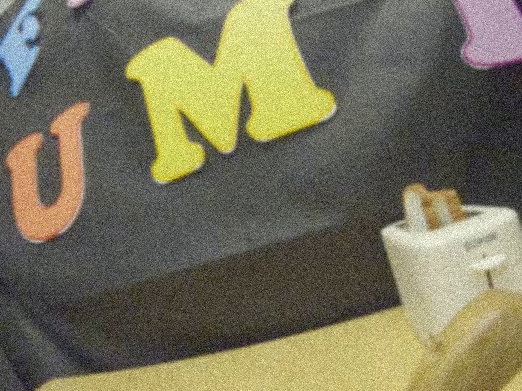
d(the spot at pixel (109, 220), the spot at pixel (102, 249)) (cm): 7.0
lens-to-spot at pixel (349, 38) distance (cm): 58.9
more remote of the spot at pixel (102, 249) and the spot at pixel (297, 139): spot at pixel (102, 249)
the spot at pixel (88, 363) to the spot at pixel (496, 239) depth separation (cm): 47.4
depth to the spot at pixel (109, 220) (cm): 75.3
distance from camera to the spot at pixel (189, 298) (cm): 68.3
